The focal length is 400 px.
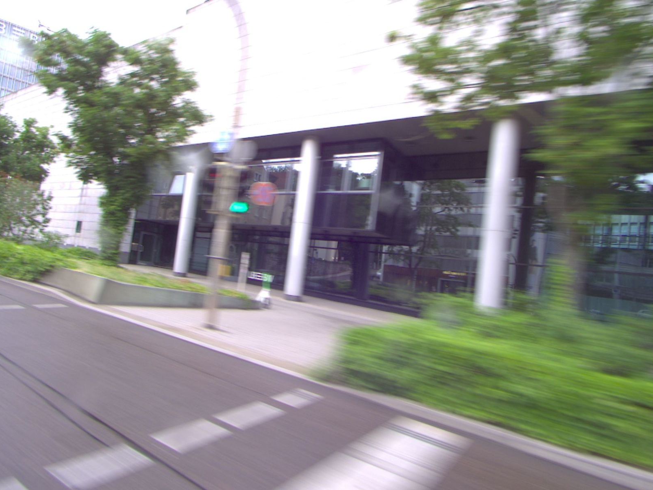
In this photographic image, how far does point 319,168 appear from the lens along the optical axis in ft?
57.0

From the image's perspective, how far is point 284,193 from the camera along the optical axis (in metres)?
18.2

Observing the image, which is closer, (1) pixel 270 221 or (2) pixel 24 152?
(1) pixel 270 221

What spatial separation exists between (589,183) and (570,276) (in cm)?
151

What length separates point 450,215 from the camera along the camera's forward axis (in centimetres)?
1648

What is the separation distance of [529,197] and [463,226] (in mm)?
3618

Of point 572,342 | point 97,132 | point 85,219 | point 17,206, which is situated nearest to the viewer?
point 572,342

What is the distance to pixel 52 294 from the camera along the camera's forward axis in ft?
26.5

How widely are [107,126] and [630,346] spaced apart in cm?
1363

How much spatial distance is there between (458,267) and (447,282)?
2.37 ft

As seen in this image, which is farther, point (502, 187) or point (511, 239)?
point (511, 239)

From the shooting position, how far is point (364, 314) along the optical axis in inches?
597

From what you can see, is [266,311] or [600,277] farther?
[600,277]

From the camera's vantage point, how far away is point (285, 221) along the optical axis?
18.1 meters

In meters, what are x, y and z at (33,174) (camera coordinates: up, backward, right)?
(3.50, -20.49, -15.18)

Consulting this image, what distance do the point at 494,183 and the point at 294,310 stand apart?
736 cm

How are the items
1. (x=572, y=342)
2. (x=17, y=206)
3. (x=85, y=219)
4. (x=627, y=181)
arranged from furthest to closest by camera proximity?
(x=85, y=219), (x=17, y=206), (x=627, y=181), (x=572, y=342)

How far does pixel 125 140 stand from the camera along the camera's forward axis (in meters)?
12.5

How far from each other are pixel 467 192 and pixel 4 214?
19583mm

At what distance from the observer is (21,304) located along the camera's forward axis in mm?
7065

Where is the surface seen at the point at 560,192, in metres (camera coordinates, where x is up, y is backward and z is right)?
(0.88, -7.17, 4.08)

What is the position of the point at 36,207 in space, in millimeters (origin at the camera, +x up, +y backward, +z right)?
(1516, -16535, -12164)

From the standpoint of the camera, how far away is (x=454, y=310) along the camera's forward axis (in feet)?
24.0
